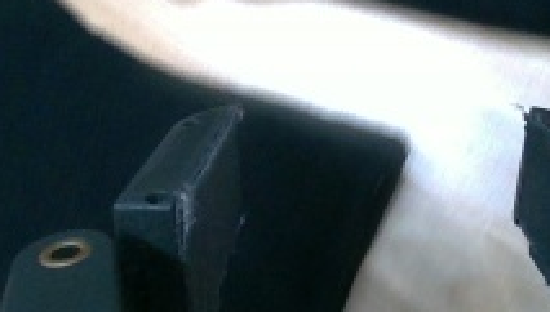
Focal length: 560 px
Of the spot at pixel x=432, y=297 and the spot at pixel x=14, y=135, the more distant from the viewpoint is the spot at pixel x=14, y=135.
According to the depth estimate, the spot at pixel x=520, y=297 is 4.6 inches from the camera.
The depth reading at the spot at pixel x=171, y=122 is 5.4 inches.
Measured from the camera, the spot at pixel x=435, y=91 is 5.4 inches away.
